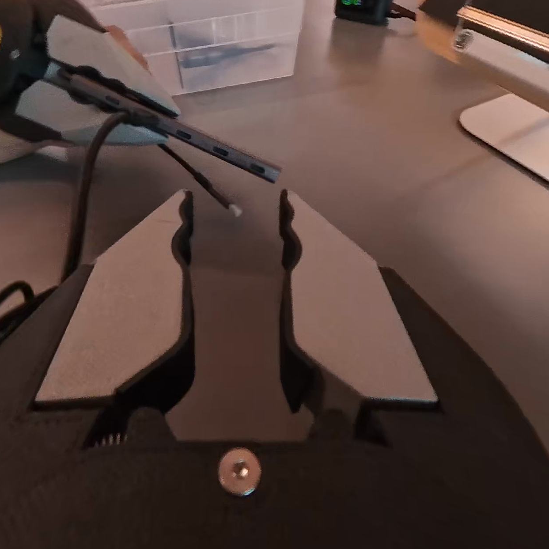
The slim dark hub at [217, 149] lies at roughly 17.5 centimeters from the camera.
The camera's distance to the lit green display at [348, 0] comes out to 47.4 centimeters.
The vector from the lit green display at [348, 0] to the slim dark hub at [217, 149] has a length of 46.5 centimeters.
